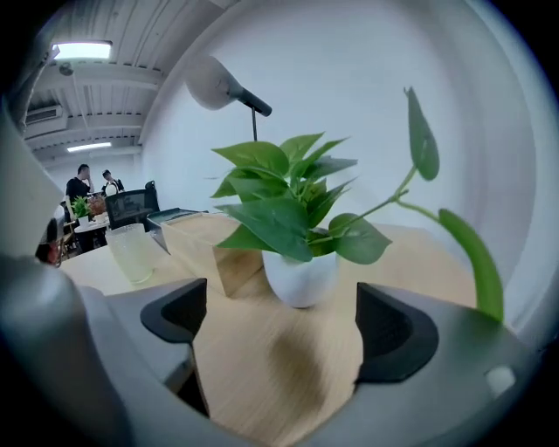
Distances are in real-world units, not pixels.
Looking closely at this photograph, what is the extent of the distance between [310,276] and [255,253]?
0.11 m

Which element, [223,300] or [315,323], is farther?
[223,300]

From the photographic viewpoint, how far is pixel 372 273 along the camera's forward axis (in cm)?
17.6

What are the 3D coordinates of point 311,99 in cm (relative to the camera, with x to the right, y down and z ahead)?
(13.0, -50.7, 42.7)

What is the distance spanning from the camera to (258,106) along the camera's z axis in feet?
1.18

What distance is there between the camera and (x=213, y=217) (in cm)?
26.5

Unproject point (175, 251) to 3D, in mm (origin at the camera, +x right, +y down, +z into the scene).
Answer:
(-195, 55, 204)

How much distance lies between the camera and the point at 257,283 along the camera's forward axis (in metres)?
0.18

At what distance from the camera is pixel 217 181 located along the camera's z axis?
0.83 metres

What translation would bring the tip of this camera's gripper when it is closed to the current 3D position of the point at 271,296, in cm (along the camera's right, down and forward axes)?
(-0.4, 4.3, 4.8)

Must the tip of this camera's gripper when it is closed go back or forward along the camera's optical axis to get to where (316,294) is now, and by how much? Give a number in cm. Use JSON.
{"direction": "forward", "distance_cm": 2.1}

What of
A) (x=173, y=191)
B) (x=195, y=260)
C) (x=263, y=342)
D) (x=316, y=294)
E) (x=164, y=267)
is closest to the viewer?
(x=263, y=342)

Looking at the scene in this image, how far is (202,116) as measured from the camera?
0.77 metres

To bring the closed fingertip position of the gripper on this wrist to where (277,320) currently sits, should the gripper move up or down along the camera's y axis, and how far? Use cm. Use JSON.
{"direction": "down", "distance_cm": 5.3}

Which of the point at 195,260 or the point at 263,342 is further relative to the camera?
the point at 195,260

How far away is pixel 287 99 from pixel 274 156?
60.2 cm

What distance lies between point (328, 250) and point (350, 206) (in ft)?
1.40

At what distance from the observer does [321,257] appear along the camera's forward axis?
0.11 meters

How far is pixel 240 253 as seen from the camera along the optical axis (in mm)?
174

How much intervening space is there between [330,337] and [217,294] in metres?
0.14

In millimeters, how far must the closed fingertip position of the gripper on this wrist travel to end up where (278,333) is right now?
57

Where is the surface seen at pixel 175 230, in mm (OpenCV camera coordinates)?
(-159, 15, 171)

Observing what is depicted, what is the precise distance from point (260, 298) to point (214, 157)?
93.5cm

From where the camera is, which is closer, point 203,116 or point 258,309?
point 258,309

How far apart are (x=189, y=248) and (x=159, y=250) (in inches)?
8.50

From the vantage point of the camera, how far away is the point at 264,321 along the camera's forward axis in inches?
4.70

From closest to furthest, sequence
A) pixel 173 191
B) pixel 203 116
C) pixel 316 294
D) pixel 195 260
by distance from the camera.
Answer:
1. pixel 316 294
2. pixel 195 260
3. pixel 203 116
4. pixel 173 191
